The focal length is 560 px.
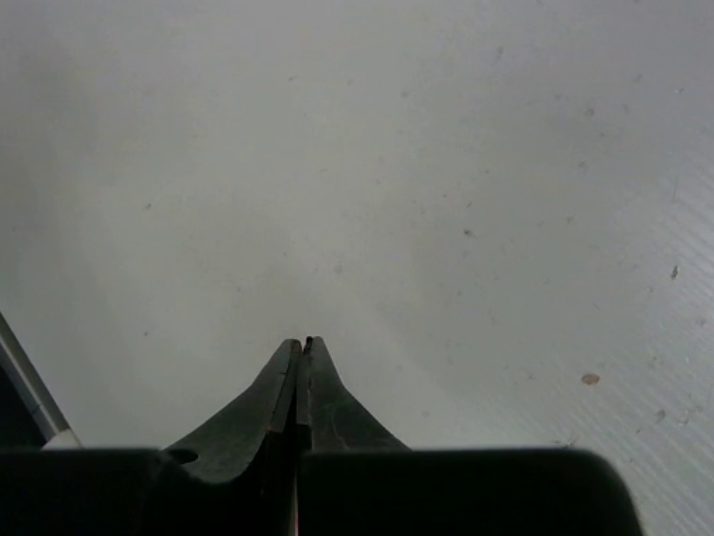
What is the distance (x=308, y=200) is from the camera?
0.250 metres

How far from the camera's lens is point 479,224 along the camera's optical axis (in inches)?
8.73

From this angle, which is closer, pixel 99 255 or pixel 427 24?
pixel 427 24

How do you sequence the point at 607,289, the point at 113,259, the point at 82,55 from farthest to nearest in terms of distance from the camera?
1. the point at 82,55
2. the point at 113,259
3. the point at 607,289

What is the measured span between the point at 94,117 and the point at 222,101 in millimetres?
86

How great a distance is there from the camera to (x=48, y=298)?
11.92 inches

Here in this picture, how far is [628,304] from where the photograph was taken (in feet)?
0.656

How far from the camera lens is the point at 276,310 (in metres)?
0.250

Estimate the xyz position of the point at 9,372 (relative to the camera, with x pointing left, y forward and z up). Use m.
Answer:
(0.198, 0.301, -0.059)

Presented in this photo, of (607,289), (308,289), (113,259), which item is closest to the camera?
(607,289)

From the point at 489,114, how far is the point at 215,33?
5.82 inches

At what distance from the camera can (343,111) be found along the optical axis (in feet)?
0.816

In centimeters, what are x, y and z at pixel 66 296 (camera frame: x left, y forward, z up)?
(16.1, 29.8, -1.6)

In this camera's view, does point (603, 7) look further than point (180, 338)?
No

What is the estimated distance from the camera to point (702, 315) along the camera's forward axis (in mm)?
192

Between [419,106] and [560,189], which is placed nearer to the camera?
[560,189]

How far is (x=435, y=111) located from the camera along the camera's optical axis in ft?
0.766

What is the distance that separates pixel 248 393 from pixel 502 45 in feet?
0.608

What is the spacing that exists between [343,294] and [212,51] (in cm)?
14.4

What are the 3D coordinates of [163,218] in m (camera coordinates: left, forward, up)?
(0.099, 0.279, 0.025)

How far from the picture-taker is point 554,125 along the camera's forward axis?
21.6cm

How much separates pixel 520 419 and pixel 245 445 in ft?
0.509

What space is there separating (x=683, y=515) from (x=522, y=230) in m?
0.110
